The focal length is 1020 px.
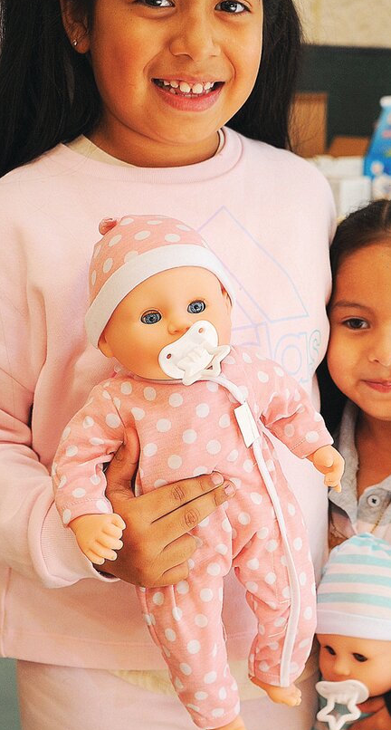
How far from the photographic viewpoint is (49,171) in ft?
3.27

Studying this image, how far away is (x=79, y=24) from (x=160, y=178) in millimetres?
161

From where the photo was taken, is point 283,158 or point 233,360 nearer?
point 233,360

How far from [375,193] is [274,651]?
5.63 ft

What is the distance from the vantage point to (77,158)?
3.30ft

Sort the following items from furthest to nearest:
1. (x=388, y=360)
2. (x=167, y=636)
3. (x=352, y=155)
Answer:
(x=352, y=155)
(x=388, y=360)
(x=167, y=636)

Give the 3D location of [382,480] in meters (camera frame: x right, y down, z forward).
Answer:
(0.21, 0.13, 1.12)

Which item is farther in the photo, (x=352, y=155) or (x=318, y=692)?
(x=352, y=155)

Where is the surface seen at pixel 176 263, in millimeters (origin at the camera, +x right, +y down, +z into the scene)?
(-15, -80, 818)

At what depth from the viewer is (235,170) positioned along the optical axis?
1045mm

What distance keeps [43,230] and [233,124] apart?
0.33 metres

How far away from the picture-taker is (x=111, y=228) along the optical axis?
2.95ft

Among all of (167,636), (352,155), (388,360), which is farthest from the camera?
(352,155)

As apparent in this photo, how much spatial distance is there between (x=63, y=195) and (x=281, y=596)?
1.39 feet

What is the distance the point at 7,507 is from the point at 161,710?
0.28m

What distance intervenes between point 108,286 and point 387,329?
356 mm

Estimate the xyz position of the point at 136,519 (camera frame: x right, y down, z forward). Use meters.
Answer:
(-0.05, 0.13, 0.83)

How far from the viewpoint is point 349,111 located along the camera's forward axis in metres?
2.94

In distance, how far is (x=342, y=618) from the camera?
994 millimetres

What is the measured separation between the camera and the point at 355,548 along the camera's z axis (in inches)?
40.5

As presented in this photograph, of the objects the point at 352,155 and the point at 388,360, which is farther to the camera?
the point at 352,155

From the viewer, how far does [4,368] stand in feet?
3.22

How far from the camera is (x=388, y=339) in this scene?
105 cm
